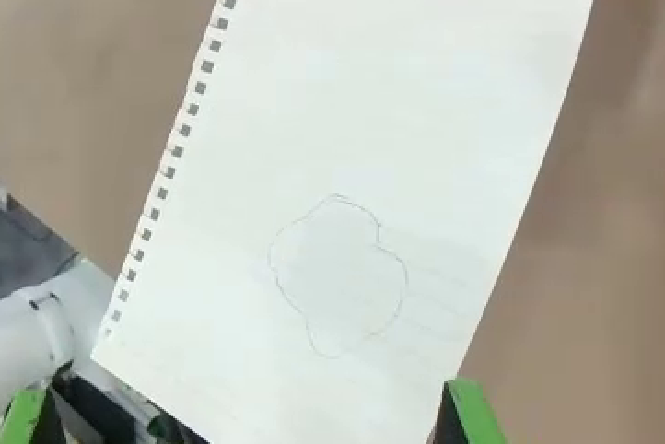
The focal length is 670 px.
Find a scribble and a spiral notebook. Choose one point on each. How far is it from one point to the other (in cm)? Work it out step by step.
Scribble: pixel (332, 268), depth ≈ 21.2 cm
Spiral notebook: pixel (361, 135), depth ≈ 21.4 cm
Gap across the image ≈ 4.4 cm
Depth gap = 21.4 - 21.2 = 0.2 cm
Total distance = sqrt(gap across the image^2 + depth gap^2) = sqrt(4.4^2 + 0.2^2) = 4.4 cm
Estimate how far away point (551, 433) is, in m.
0.401
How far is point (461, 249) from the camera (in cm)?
19.6
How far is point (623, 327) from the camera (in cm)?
35.3
